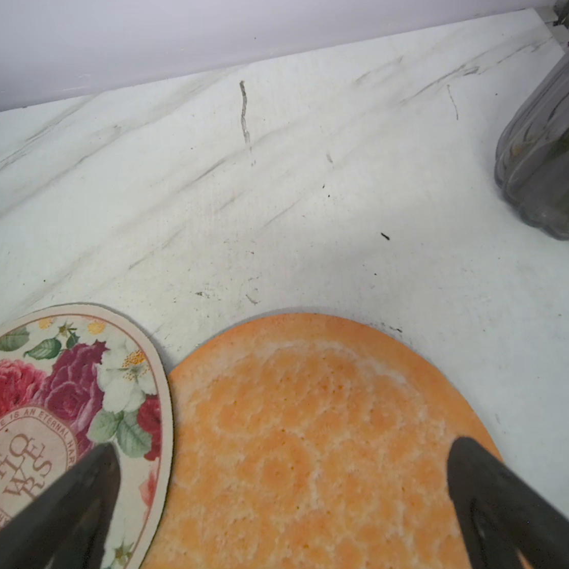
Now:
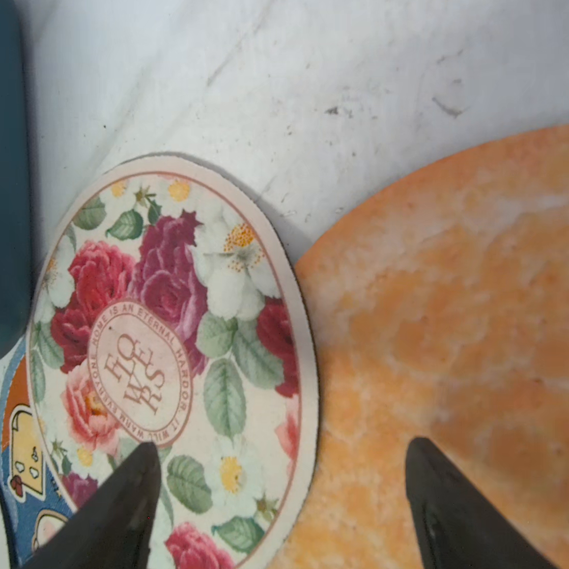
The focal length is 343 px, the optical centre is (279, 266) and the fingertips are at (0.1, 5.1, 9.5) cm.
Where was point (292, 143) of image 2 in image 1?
[175, 307]
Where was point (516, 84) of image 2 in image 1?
[277, 294]
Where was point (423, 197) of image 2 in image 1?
[238, 339]
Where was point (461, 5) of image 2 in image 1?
[259, 259]
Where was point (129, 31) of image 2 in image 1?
[80, 229]
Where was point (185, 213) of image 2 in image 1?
[97, 342]
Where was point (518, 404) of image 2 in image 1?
[275, 444]
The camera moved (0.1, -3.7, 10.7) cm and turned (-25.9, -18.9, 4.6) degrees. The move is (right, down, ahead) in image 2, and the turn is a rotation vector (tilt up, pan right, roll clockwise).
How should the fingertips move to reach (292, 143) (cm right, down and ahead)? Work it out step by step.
In image 1: (175, 307)
Lens distortion: small
With the camera's turn undone = (175, 307) rotated by (25.9, 18.9, -4.6) degrees = (288, 152)
Shift in y = 152 - 143 = 9 px, too small to triangulate
Depth ~ 13.4 cm
Right of the camera ~ 0.5 cm
Down from the camera ~ -4.5 cm
From the fingertips = (right, down, depth) - fingertips = (0.5, -4.5, 13.4) - (0.1, 5.1, 9.5) = (0.4, -9.6, 3.9) cm
Is that point where the fingertips would close? no
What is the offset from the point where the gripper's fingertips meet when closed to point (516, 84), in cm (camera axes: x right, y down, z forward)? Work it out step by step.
In image 1: (277, 294)
Lens distortion: small
With the camera's turn undone = (277, 294) rotated by (25.9, 18.9, -4.6) degrees = (396, 123)
Shift in x = 396 - 516 = -120 px
Pixels from centre = 396 - 279 = 117 px
Depth = (focal length * move right - pixels from centre * move ahead) / shift = (343 * 0.1 - 117 * 10.7) / (-120) = (34.3 - 1251.9) / (-120) = -1217.6 / (-120) = 10.1 cm
Right of the camera ~ 7.0 cm
Down from the camera ~ -5.0 cm
From the fingertips = (right, down, depth) - fingertips = (7.0, -5.0, 10.1) - (0.1, 5.1, 9.5) = (6.9, -10.1, 0.6) cm
Is that point where the fingertips would close? no
